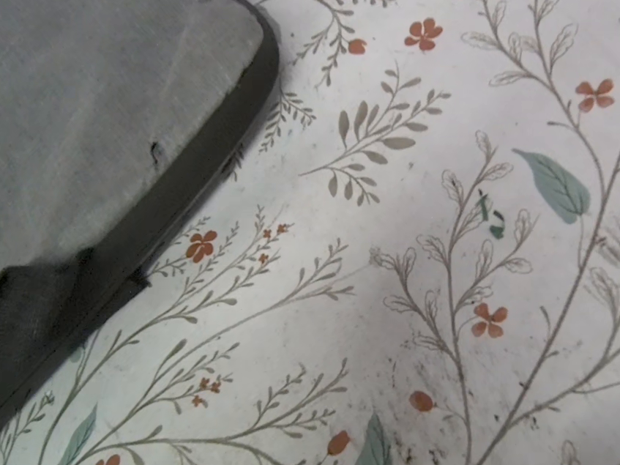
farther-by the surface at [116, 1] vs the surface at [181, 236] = 6.5 centimeters.
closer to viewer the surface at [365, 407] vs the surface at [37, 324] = The surface at [365, 407].
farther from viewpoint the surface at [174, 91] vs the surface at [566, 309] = The surface at [174, 91].
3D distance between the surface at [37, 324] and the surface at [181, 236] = 6.1 centimeters.
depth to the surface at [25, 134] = 28.3 centimeters.
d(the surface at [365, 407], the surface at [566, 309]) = 7.2 centimeters.
